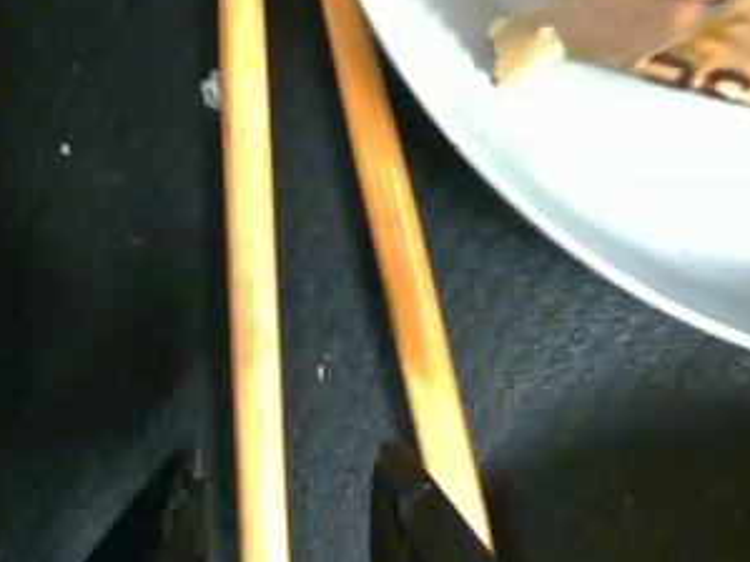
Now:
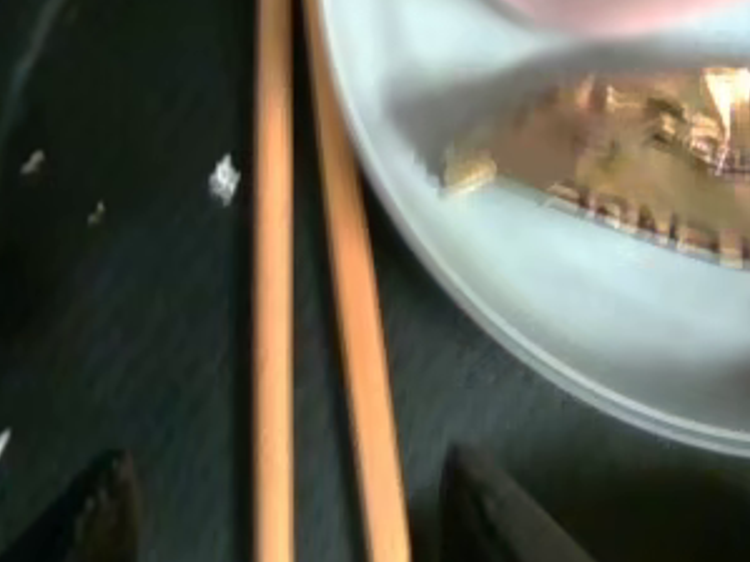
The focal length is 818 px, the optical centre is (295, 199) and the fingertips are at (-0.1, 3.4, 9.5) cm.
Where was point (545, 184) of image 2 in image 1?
[631, 61]
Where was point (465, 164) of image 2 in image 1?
[521, 41]
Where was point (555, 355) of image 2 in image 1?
[658, 272]
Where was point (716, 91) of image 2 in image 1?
out of view
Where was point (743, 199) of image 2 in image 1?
out of view
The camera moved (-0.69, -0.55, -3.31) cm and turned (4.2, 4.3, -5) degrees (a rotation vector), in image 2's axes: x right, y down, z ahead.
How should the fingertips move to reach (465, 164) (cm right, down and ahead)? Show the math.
Match in image 1: (521, 41)
Lens distortion: small
Corrected for the turn = (521, 41) rotated by (-4.2, -4.3, 5) degrees = (464, 122)
Shift in y = 122 - 164 = -42 px
Pixels from centre = 122 - 199 = -77 px
Depth = (focal length * move down - pixels from centre * move ahead) / shift = (818 * (-0.55) - (-77) * (-3.31)) / (-42) = (-449.9 - 254.87) / (-42) = -704.77 / (-42) = 16.8 cm
Right of the camera = (x - centre x) * depth / focal length = (465 - 295) * 16.8 / 818 = 3.5 cm
Down from the camera = (y - centre y) * depth / focal length = (164 - 199) * 16.8 / 818 = -0.7 cm
Offset = (right, down, depth) - fingertips = (3.5, -0.7, 16.8) - (-0.1, 3.4, 9.5) = (3.6, -4.1, 7.3) cm
Between the fingers? no
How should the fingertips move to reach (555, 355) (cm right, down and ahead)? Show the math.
Match in image 1: (658, 272)
Lens distortion: small
Corrected for the turn = (658, 272) rotated by (-4.2, -4.3, 5) degrees = (580, 358)
Shift in x = 580 - 555 = 25 px
Pixels from centre = 580 - 295 = 285 px
Depth = (focal length * move right - pixels from centre * move ahead) / shift = (818 * (-0.69) - 285 * (-3.31)) / 25 = (-564.42 - (-943.35)) / 25 = 378.93 / 25 = 15.2 cm
Right of the camera = (x - centre x) * depth / focal length = (555 - 295) * 15.2 / 818 = 4.8 cm
Down from the camera = (y - centre y) * depth / focal length = (355 - 199) * 15.2 / 818 = 2.9 cm
Offset = (right, down, depth) - fingertips = (4.8, 2.9, 15.2) - (-0.1, 3.4, 9.5) = (4.9, -0.5, 5.7) cm
Between the fingers? no
